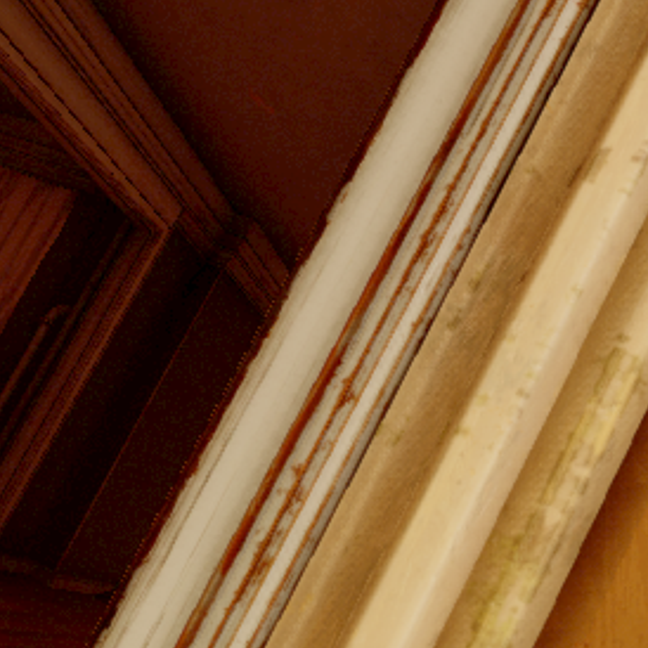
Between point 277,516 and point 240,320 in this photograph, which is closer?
point 277,516

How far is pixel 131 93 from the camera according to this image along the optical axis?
215 inches

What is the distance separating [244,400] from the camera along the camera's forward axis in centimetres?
103

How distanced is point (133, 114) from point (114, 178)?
0.48 meters

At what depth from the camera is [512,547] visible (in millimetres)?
866

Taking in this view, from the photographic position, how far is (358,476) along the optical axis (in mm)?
894

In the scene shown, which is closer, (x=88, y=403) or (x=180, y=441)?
(x=88, y=403)

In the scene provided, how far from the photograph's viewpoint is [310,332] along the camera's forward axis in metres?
1.01

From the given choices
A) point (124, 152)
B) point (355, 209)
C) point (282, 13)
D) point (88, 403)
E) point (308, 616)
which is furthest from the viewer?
point (88, 403)

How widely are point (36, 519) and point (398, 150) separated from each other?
605 centimetres

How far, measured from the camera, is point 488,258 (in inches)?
38.2

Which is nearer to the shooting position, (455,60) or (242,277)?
(455,60)

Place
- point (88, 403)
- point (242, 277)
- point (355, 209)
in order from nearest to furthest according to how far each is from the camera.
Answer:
1. point (355, 209)
2. point (88, 403)
3. point (242, 277)

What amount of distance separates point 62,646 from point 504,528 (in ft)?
16.2

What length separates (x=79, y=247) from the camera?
268 inches

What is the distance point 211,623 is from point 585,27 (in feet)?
2.84

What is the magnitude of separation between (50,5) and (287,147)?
183 cm

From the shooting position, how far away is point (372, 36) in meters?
4.04

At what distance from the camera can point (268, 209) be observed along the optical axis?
6.79 metres

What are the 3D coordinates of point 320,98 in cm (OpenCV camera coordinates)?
(-6, -135, 477)

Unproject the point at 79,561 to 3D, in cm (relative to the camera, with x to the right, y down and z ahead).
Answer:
(-229, 222, 663)

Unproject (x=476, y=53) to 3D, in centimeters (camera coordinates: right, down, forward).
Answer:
(19, -36, 109)

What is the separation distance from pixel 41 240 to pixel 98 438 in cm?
200
